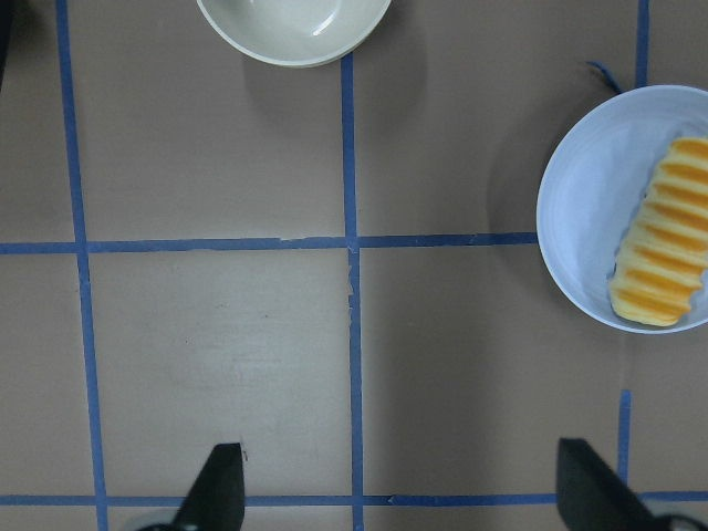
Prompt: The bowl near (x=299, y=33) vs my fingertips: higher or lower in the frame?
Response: In the frame, the bowl near (x=299, y=33) appears higher than the fingertips.

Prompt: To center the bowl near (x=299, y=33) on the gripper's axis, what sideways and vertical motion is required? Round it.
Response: You'd go 6cm to the left and 22cm up.

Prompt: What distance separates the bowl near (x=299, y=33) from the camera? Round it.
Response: The camera is 42cm from the bowl near (x=299, y=33).

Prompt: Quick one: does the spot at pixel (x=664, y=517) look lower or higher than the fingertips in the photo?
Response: The spot at pixel (x=664, y=517) is lower in the photo.

